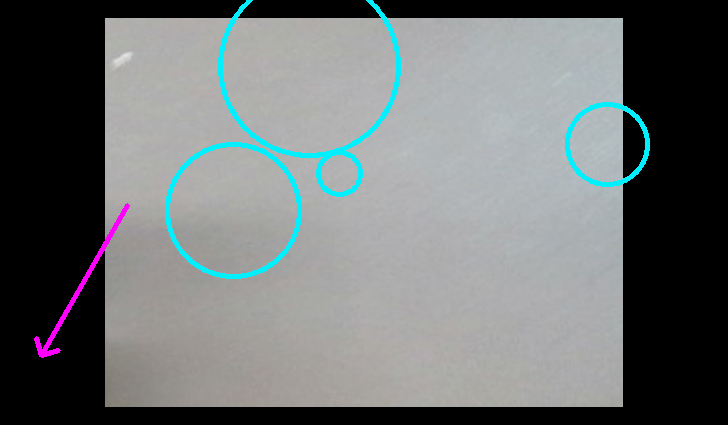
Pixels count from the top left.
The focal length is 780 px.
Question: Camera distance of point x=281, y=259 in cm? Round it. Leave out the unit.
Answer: 27

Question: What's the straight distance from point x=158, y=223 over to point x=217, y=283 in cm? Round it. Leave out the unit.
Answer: 3

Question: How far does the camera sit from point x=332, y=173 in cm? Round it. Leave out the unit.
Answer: 27

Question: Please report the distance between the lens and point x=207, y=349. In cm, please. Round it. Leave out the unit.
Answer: 27

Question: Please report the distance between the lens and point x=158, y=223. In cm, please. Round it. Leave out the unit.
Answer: 27

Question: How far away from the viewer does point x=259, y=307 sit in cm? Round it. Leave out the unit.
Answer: 27

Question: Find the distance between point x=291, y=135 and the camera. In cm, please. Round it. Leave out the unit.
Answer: 27

